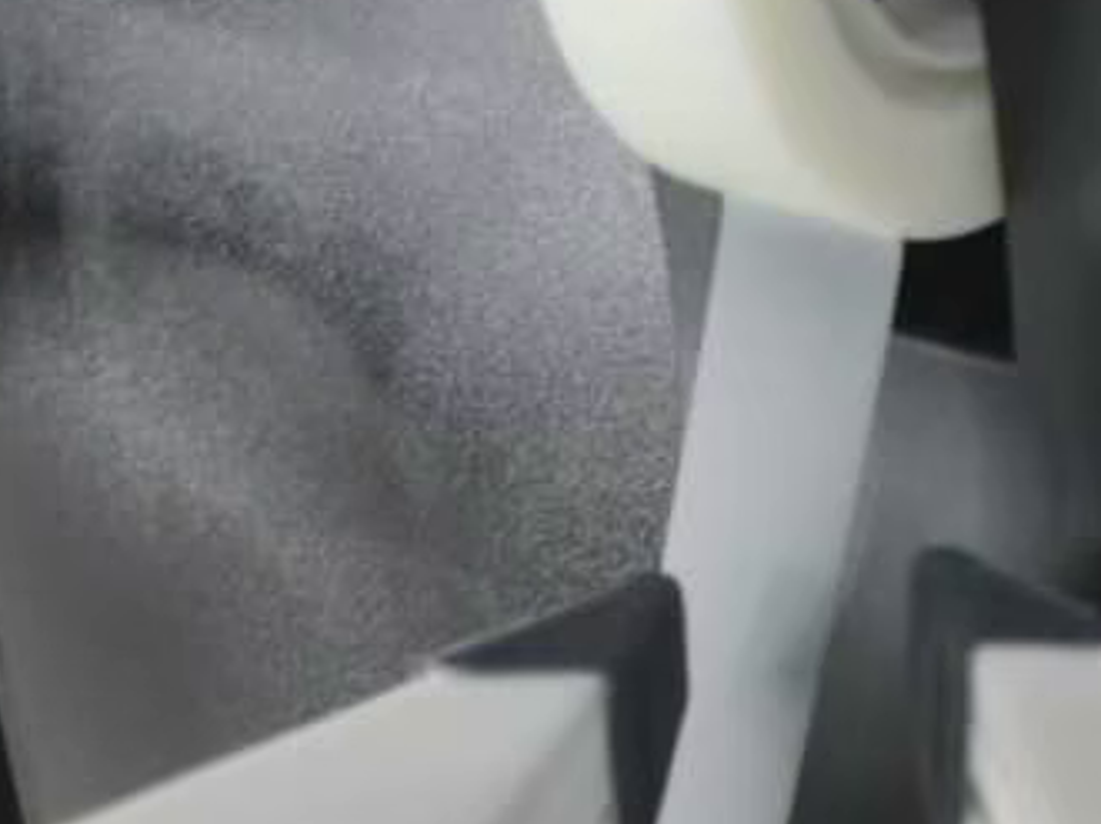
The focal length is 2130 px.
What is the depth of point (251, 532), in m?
0.34
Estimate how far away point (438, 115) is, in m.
0.26
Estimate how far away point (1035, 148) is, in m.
0.15
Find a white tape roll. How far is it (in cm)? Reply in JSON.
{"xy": [718, 21], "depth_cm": 13.6}
